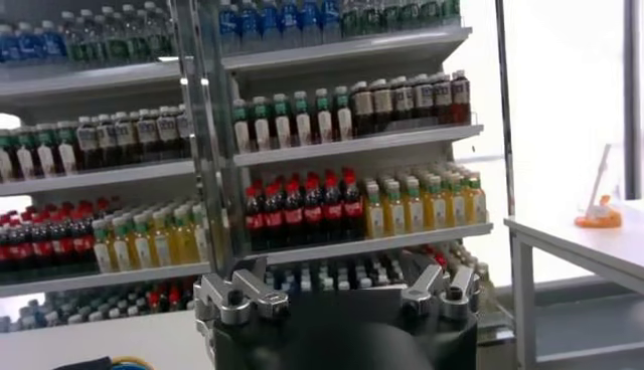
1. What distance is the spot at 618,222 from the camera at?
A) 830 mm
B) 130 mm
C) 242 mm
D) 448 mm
A
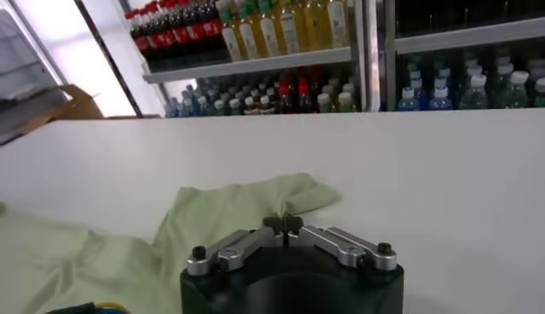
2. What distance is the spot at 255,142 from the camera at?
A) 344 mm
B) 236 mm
A
